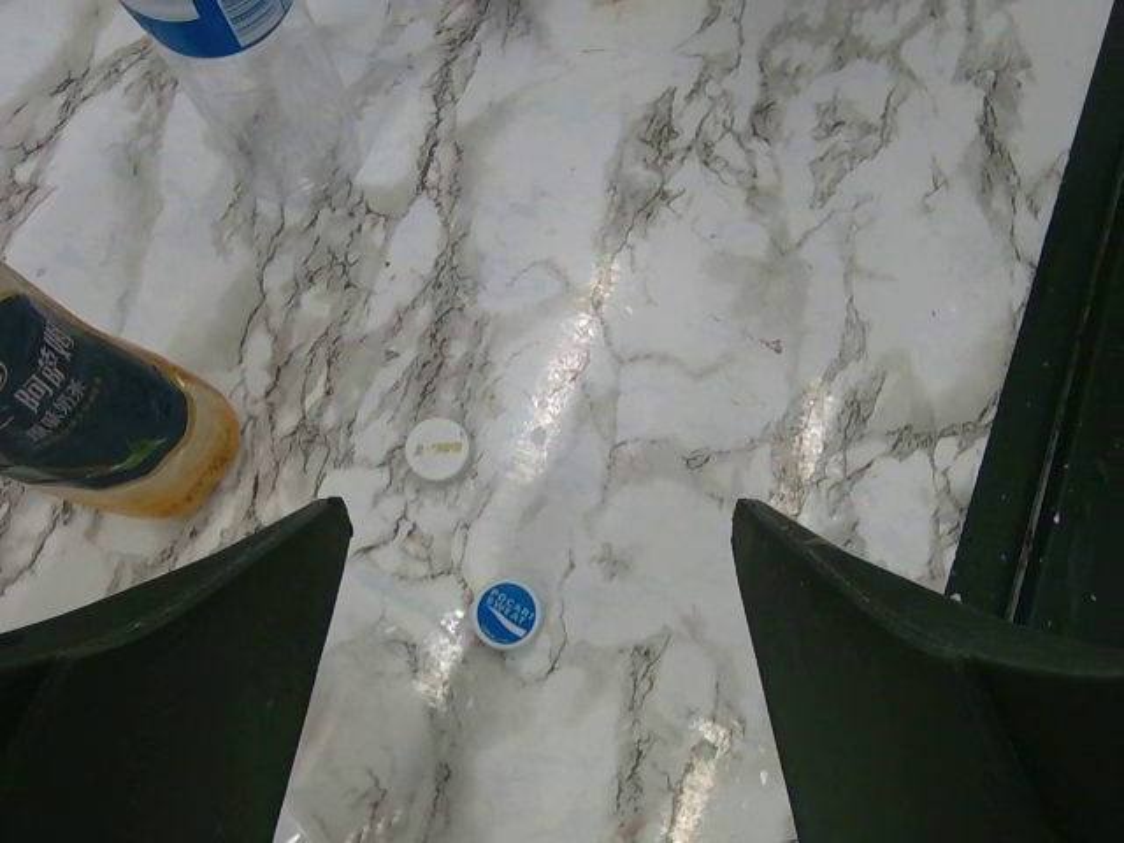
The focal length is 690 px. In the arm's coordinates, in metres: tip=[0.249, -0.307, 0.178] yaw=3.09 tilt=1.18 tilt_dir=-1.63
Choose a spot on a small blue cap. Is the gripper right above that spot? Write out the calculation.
Small blue cap: at (504, 613)
Where the gripper would land: (549, 580)
Gap right in the image: about -0.018 m
Gap up in the image: about -0.015 m
Image right, in the arm's axes = (cos(yaw), sin(yaw)) = (cos(3.09), sin(3.09)) = (-0.999, 0.052)
Image up, in the arm's axes = (-sin(yaw), cos(yaw)) = (-0.052, -0.999)
Move = gap right * image right + gap up * image up = -0.018 * (-0.999, 0.052) + (-0.015) * (-0.052, -0.999) = (0.019, 0.014) m
Goal = tip + move = (0.249, -0.307) + (0.019, 0.014) = (0.268, -0.293) m
Distance to move = sqrt(0.019^2 + 0.014^2) = 0.024 m
Lined up (within 0.02 m)? 0.024 >= 0.02, so no
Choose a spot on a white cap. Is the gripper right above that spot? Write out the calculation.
White cap: at (439, 448)
Where the gripper would land: (549, 580)
Gap right in the image: about -0.048 m
Gap up in the image: about 0.056 m
Image right, in the arm's axes = (cos(yaw), sin(yaw)) = (cos(3.09), sin(3.09)) = (-0.999, 0.052)
Image up, in the arm's axes = (-sin(yaw), cos(yaw)) = (-0.052, -0.999)
Move = gap right * image right + gap up * image up = -0.048 * (-0.999, 0.052) + 0.056 * (-0.052, -0.999) = (0.045, -0.058) m
Goal = tip + move = (0.249, -0.307) + (0.045, -0.058) = (0.294, -0.365) m
Distance to move = sqrt(0.045^2 + (-0.058)^2) = 0.073 m
Lined up (within 0.02 m)? 0.073 >= 0.02, so no
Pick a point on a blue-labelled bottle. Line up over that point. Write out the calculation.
Blue-labelled bottle: at (111, 429)
Where the gripper would land: (549, 580)
Gap right in the image: about -0.146 m
Gap up in the image: about 0.042 m
Image right, in the arm's axes = (cos(yaw), sin(yaw)) = (cos(3.09), sin(3.09)) = (-0.999, 0.052)
Image up, in the arm's axes = (-sin(yaw), cos(yaw)) = (-0.052, -0.999)
Move = gap right * image right + gap up * image up = -0.146 * (-0.999, 0.052) + 0.042 * (-0.052, -0.999) = (0.144, -0.050) m
Goal = tip + move = (0.249, -0.307) + (0.144, -0.050) = (0.393, -0.357) m
Distance to move = sqrt(0.144^2 + (-0.050)^2) = 0.152 m
Lined up already (within 0.02 m)? 0.152 >= 0.02, so no
